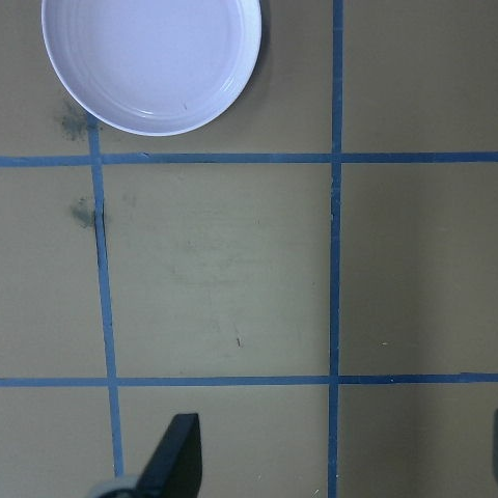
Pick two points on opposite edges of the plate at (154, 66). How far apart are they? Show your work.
True size ≈ 18.2 cm
Edges: (54, 67), (253, 67)
Apparent size = 253 - 54 = 199 px
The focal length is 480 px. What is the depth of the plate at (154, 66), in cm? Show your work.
Distance from the camera = focal length × true size / apparent size = 480 × 18.2 / 199 = 43.9 cm
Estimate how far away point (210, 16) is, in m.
0.46
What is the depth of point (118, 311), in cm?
51.1
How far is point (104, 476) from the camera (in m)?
0.55
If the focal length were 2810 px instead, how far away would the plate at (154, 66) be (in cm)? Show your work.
Distance from the camera = focal length × true size / apparent size = 2810 × 18.2 / 199 = 257.0 cm
